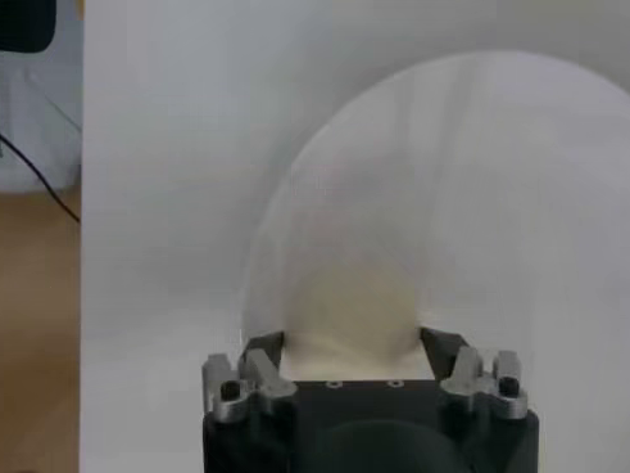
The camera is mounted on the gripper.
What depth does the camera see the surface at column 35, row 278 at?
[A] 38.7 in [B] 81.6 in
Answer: A
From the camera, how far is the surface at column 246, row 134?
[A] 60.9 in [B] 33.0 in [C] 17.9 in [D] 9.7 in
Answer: D
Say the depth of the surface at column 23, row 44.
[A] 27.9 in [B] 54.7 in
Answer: A
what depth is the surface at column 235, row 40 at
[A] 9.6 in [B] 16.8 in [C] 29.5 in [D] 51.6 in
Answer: A
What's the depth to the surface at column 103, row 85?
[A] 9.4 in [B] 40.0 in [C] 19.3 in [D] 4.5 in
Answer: A
